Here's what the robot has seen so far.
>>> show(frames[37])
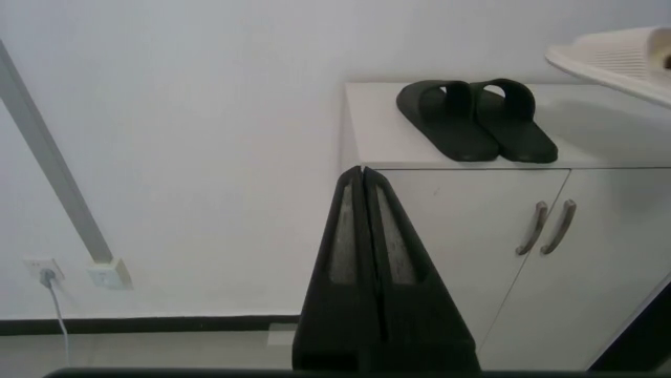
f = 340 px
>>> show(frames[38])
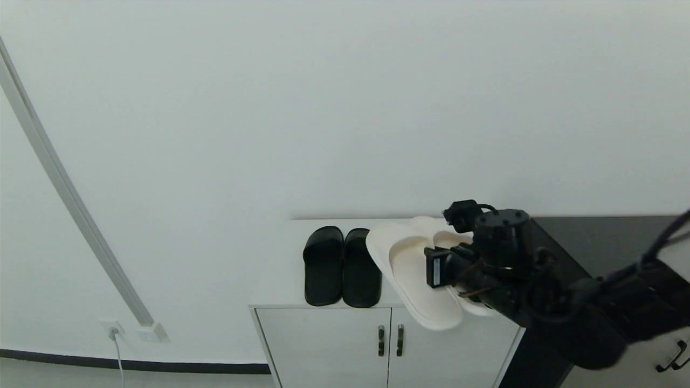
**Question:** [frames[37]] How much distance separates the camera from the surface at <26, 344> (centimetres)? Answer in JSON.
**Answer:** {"value_cm": 80.7}

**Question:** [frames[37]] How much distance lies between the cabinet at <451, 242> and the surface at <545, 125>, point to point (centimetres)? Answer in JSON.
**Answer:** {"value_cm": 17.6}

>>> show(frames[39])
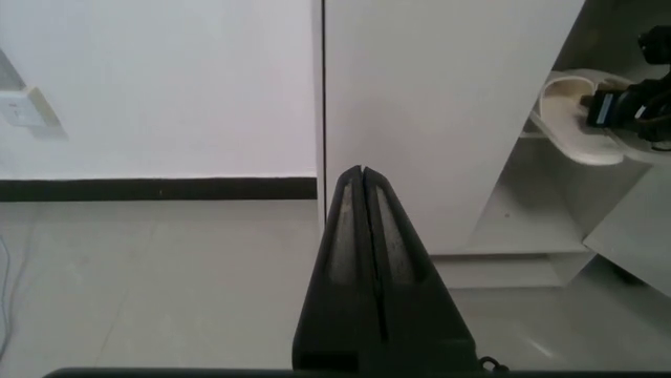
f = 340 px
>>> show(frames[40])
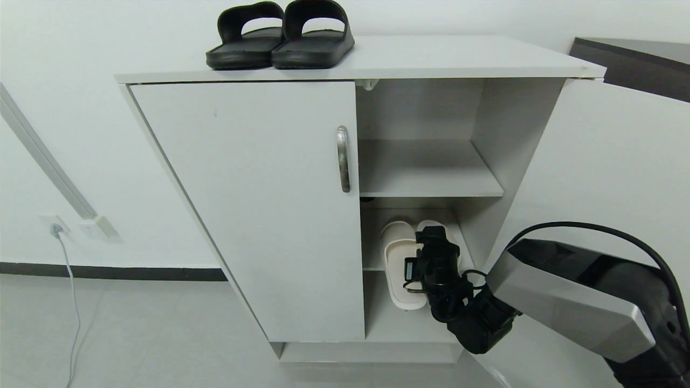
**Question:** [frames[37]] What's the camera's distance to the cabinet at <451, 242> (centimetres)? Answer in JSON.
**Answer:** {"value_cm": 38.4}

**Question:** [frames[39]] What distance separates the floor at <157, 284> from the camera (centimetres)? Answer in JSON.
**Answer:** {"value_cm": 59.0}

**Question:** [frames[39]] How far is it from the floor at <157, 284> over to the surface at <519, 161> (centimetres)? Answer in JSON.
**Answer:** {"value_cm": 67.6}

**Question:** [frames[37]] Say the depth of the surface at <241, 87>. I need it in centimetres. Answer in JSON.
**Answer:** {"value_cm": 51.3}

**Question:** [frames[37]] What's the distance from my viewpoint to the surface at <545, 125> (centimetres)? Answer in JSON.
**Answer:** {"value_cm": 39.6}

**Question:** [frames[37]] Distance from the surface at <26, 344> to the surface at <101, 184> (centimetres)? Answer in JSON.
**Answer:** {"value_cm": 54.2}

